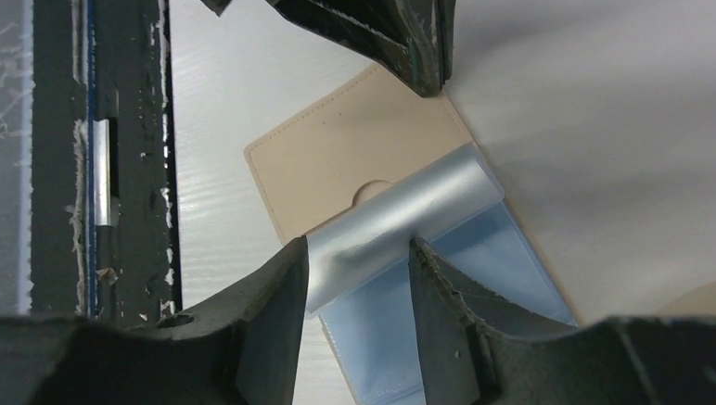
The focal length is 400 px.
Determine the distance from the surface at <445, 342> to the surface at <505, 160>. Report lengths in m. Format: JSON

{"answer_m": 0.118}

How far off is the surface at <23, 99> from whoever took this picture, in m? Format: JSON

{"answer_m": 0.285}

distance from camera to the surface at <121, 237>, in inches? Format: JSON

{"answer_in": 9.6}

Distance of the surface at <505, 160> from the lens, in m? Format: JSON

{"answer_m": 0.175}

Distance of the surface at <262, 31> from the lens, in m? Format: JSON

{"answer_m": 0.227}

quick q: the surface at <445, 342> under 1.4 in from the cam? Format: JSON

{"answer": false}

